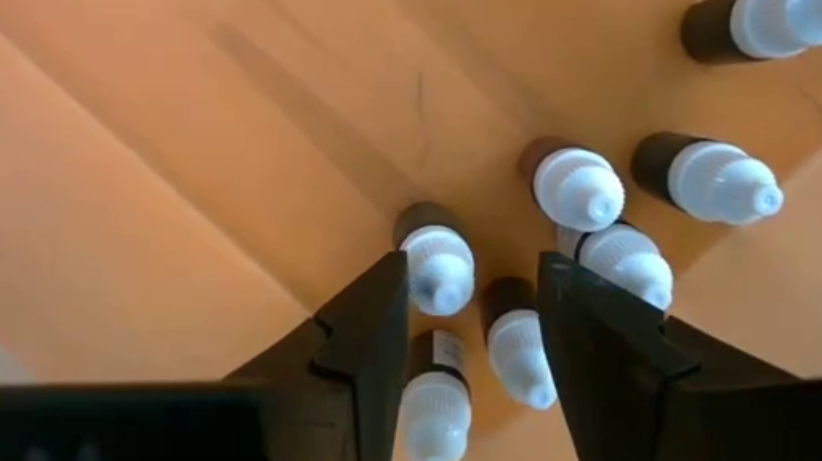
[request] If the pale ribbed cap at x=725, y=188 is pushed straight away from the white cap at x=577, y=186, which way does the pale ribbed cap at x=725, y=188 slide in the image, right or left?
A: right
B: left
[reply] A
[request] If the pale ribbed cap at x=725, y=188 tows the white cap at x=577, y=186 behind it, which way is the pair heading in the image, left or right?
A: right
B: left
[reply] A
